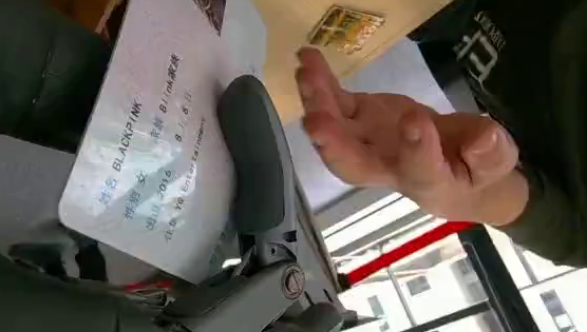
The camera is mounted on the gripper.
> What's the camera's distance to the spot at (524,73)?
699 mm.
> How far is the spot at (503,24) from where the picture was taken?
730 mm.
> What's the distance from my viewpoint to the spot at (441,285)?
3495 mm.
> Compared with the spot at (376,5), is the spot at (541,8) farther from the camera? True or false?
True.
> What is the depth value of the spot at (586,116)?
631 mm.
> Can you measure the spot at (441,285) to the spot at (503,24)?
3091 mm.
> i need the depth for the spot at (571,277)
3011 mm.
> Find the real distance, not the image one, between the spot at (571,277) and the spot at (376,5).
3121 mm.
